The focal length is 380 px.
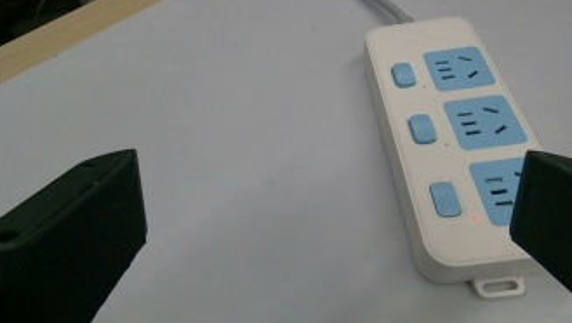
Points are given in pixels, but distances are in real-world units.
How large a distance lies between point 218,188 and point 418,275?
0.405ft

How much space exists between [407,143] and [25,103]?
0.950 ft

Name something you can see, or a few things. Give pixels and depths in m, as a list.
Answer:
- strip (444, 143): 0.193 m

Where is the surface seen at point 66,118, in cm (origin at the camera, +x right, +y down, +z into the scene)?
(-16.2, -3.2, 28.5)

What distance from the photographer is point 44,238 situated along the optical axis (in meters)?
0.062

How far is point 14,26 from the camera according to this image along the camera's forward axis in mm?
1444

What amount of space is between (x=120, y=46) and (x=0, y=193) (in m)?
0.148

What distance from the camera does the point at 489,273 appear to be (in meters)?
0.168

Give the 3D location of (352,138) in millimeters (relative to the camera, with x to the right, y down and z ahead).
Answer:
(42, -15, 239)

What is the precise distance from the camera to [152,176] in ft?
0.801

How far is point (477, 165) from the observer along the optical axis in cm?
18.3

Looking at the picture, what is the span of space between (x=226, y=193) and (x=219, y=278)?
5.1 cm

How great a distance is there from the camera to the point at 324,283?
19.1 cm

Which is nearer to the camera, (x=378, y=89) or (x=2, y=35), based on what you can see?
(x=378, y=89)

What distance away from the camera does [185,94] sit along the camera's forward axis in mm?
283

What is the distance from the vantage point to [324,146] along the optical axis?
0.238 metres

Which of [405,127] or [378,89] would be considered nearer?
[405,127]

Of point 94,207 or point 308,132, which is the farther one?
point 308,132
